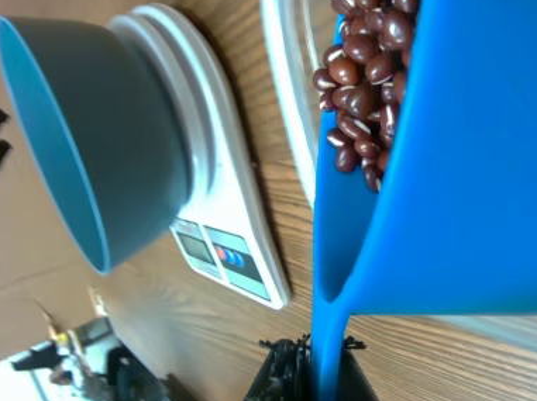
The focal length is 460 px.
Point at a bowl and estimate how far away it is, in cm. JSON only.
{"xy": [99, 127], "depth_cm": 23.0}
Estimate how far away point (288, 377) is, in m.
0.074
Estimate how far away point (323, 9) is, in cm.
12.4
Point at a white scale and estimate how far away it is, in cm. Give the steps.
Pixel: (221, 232)
Endpoints: (153, 5), (242, 294)
Size in pixels = √((242 - 153)² + (294 - 5)²) = 302 px
Physical size ≈ 21.6 cm
Distance from the camera = focal length × physical size / size in pixels = 460 × 21.6 / 302 = 32.9 cm
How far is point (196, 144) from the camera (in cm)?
27.9
